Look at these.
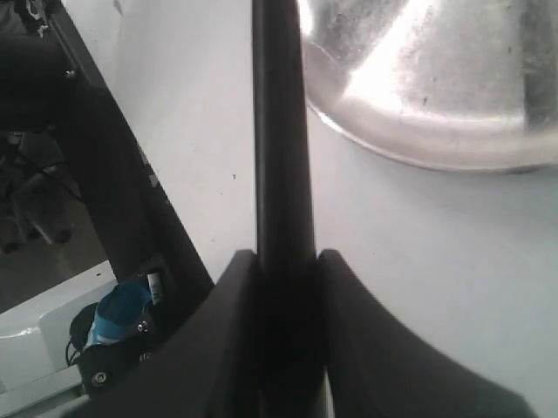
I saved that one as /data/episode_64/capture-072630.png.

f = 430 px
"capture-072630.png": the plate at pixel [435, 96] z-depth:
211 mm.
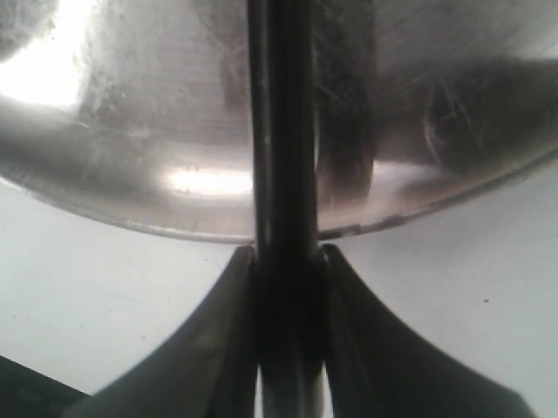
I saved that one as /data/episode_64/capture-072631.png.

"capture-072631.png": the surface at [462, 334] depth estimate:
147 mm.
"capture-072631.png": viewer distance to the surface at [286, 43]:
98 mm.
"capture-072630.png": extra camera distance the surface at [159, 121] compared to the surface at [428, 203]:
151 mm.
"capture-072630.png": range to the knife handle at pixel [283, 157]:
113 mm.
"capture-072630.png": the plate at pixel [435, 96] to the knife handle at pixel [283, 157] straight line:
129 mm.
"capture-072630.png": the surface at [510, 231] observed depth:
195 mm.
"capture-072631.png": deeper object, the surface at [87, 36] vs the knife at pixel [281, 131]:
The surface at [87, 36].
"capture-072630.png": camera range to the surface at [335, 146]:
253 mm.
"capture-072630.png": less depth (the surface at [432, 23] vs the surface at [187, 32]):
The surface at [432, 23].
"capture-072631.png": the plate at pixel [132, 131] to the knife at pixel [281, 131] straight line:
57 mm.
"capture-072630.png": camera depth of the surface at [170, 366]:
70 mm.
